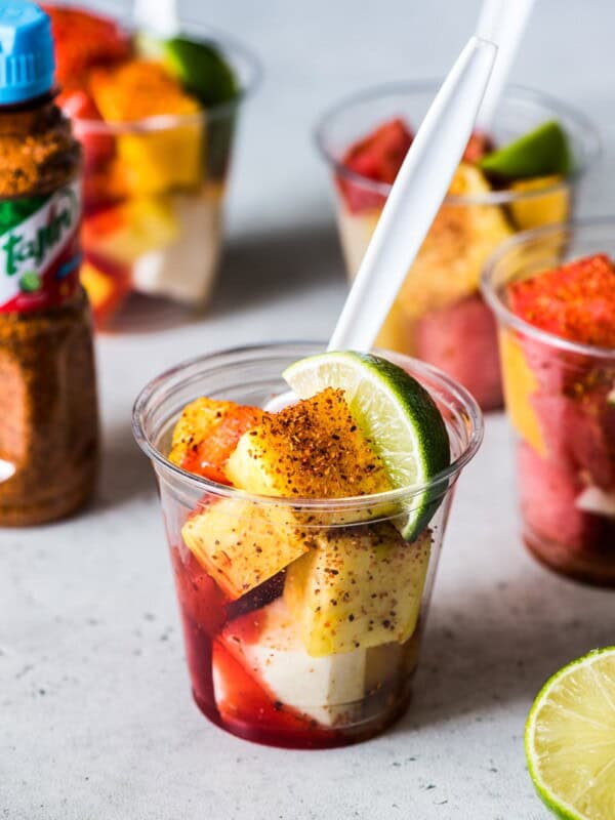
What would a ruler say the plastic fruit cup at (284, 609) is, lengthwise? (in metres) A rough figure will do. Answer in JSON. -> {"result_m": 0.11}
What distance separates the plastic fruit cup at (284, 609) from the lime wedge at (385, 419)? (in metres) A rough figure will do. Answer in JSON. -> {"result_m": 0.05}
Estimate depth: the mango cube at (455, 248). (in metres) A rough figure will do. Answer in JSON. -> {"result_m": 0.70}
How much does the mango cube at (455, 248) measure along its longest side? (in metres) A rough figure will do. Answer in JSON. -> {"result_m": 0.05}
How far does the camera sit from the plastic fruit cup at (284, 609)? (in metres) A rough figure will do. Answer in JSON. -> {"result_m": 0.52}
